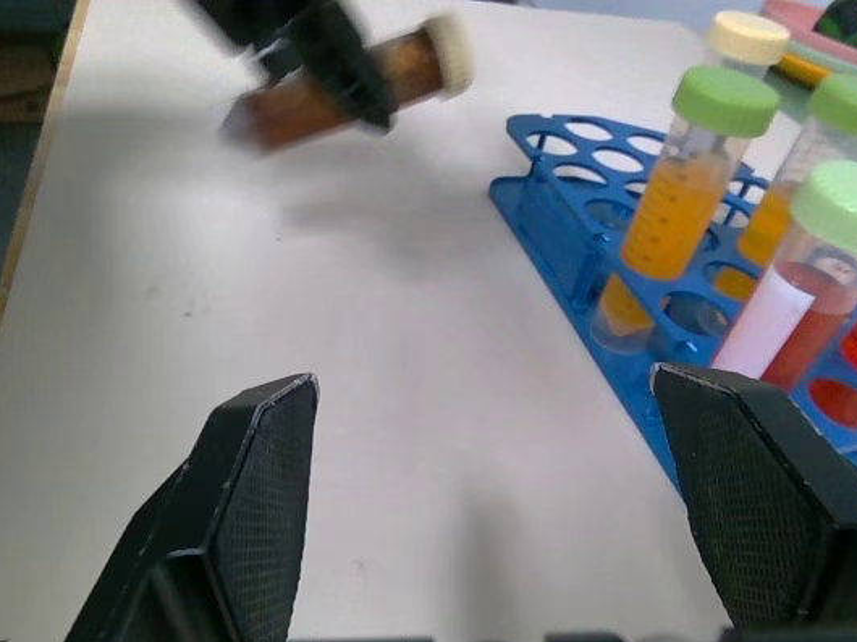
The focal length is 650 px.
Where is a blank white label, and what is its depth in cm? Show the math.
Pixel: (773, 311)
Endpoints: (741, 316), (784, 341)
Apparent span = sqrt((784 - 741)^2 + (341 - 316)^2) = 50 px
Actual span ≈ 1.4 cm
Distance from the camera = focal length * actual span / apparent span = 650 * 1.4 / 50 = 18.2 cm
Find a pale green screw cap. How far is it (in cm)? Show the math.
Pixel: (723, 101)
Endpoints: (681, 82), (770, 120)
Apparent span = sqrt((770 - 681)^2 + (120 - 82)^2) = 97 px
Actual span ≈ 3.1 cm
Distance from the camera = focal length * actual span / apparent span = 650 * 3.1 / 97 = 20.8 cm
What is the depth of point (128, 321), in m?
0.249
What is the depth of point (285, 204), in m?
0.320
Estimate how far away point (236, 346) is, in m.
0.247
